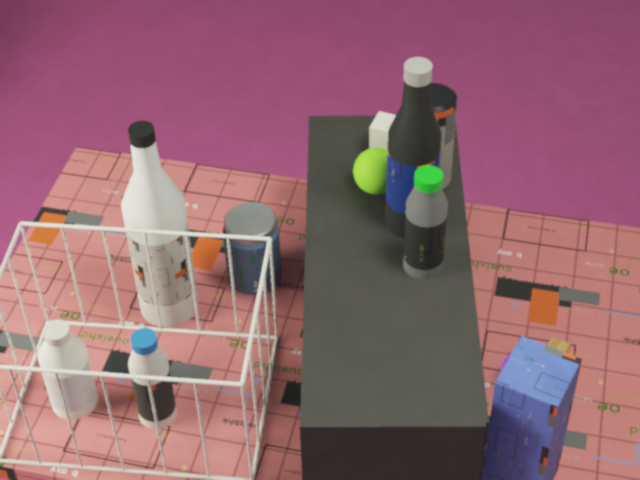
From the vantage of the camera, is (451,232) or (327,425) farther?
(451,232)

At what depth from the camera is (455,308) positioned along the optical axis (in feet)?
4.317

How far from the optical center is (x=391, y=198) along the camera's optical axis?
1.365m

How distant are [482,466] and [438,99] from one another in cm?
42.0

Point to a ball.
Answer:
[372,170]

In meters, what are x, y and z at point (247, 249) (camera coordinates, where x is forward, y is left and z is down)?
(1.501, 0.092, 0.012)

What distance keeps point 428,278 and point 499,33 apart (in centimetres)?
218.8

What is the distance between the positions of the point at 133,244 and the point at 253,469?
30.9cm

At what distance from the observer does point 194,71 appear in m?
3.300

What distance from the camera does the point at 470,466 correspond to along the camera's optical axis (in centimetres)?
125.1

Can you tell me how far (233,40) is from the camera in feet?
11.161

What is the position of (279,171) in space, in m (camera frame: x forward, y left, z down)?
(2.996, 0.103, -0.174)

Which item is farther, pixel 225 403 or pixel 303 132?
pixel 303 132

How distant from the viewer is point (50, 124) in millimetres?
3146

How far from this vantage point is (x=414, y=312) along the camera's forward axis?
4.306 ft

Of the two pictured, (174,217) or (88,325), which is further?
(88,325)

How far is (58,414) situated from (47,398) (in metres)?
0.033

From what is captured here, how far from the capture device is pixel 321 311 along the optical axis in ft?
4.318
